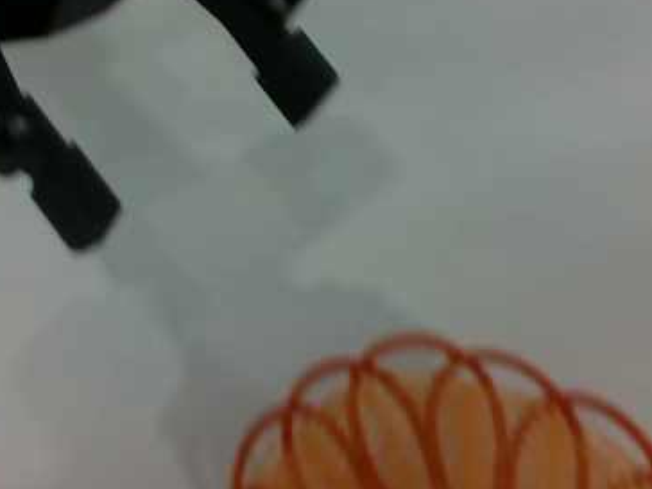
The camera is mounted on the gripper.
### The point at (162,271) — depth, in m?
0.443 meters

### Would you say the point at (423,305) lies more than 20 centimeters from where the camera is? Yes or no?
yes

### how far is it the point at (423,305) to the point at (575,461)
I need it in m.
0.115 meters

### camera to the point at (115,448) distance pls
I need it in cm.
38.2 centimeters

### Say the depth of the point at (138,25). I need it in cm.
57.1 centimeters

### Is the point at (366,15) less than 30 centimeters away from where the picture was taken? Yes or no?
no

